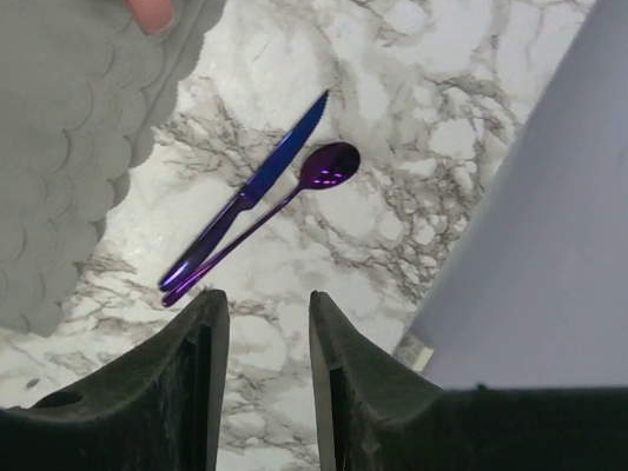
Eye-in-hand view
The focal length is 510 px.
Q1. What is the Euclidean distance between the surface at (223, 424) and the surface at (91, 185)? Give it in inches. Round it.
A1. 11 inches.

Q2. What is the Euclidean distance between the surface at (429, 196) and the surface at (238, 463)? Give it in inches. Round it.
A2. 13 inches.

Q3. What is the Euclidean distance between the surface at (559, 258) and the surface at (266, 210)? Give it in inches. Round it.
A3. 11 inches.

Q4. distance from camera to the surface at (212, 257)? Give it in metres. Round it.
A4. 0.43 metres.

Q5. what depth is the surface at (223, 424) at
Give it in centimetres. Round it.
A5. 50 centimetres.

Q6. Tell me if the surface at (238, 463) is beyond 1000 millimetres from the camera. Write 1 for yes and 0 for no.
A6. 0

